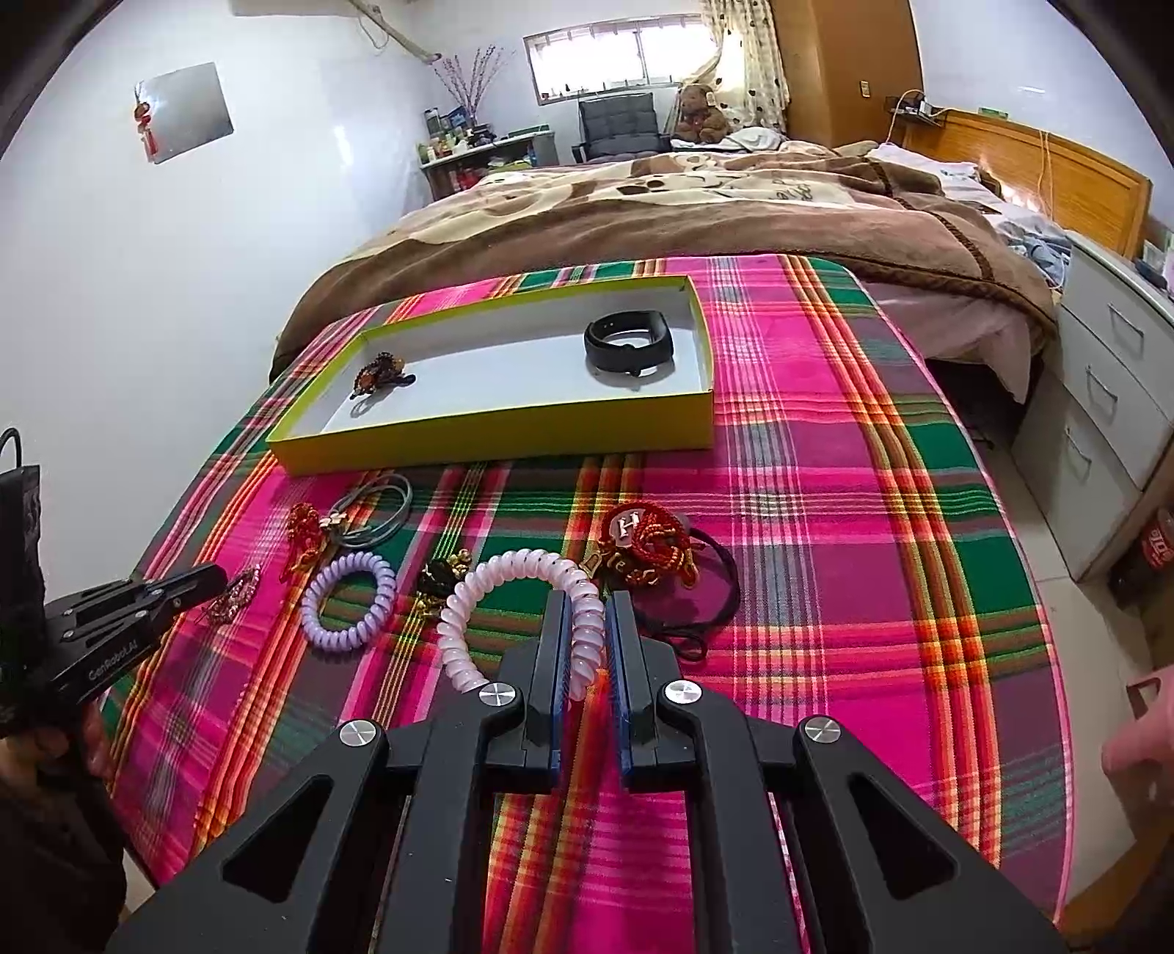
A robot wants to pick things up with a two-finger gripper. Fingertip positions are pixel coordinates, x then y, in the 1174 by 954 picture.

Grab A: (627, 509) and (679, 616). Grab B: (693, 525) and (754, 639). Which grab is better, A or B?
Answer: A

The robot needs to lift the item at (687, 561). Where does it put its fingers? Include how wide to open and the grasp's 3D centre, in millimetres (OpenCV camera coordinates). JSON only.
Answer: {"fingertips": [[612, 625], [672, 494]], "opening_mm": 64, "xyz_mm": [24, 24, 170]}

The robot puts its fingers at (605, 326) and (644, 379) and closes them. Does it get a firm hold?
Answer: Yes

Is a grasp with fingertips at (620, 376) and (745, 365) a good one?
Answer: No

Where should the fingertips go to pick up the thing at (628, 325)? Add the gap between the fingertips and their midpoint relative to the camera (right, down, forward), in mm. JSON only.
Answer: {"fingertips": [[571, 357], [685, 341]], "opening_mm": 75, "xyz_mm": [29, -92, 279]}

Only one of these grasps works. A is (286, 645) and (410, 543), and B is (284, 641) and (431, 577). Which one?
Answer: A

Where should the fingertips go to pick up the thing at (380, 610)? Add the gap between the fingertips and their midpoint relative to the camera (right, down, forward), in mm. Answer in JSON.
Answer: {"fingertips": [[302, 661], [399, 545]], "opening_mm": 75, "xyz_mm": [-108, 51, 184]}

